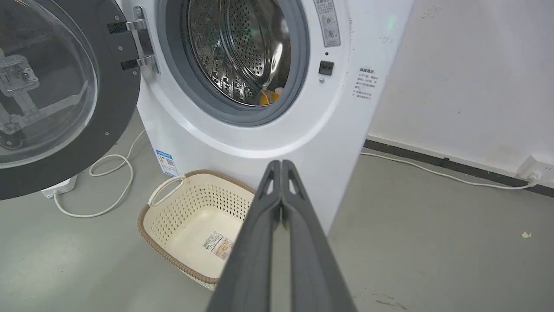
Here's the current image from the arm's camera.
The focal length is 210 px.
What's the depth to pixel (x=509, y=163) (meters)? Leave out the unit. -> 0.784
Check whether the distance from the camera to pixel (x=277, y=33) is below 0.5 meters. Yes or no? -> no
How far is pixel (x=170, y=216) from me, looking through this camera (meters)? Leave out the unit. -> 0.589
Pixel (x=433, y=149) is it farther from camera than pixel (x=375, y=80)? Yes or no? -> yes
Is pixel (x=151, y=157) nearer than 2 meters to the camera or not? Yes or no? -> yes
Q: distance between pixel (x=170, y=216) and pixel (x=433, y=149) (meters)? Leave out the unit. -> 1.001
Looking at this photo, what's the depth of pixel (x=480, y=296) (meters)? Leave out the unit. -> 0.517
